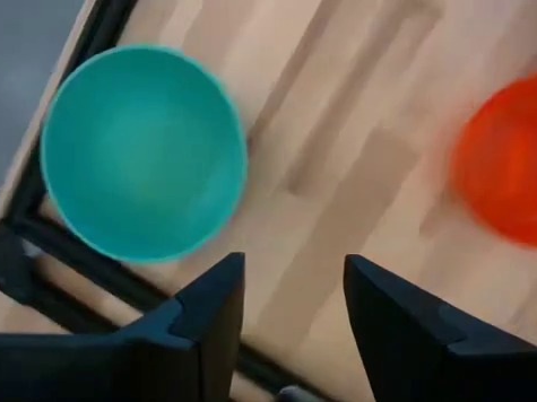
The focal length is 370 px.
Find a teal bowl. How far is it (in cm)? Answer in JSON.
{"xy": [140, 153], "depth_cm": 31.2}
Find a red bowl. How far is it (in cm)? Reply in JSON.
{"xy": [534, 158], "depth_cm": 26.8}
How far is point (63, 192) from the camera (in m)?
0.27
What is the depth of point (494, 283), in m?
0.29
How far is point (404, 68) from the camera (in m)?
0.27
